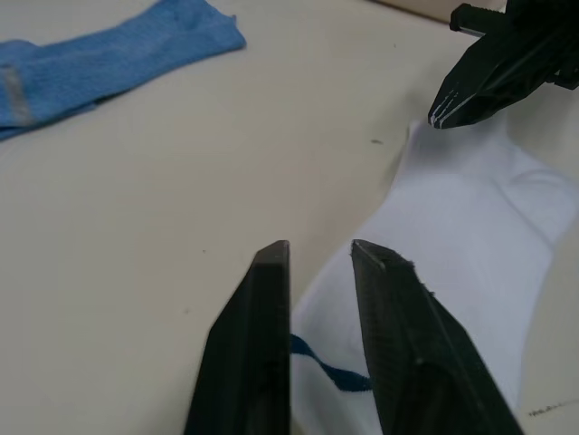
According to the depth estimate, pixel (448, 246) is 17.5 cm from the camera.
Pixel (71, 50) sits 27.9 cm from the camera.
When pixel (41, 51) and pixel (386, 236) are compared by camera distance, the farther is pixel (41, 51).
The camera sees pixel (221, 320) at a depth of 7.0 cm.
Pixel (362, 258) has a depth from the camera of 9.1 cm.
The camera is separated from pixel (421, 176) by 21.0 cm.
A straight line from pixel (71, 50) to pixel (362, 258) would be 30.3 cm long.
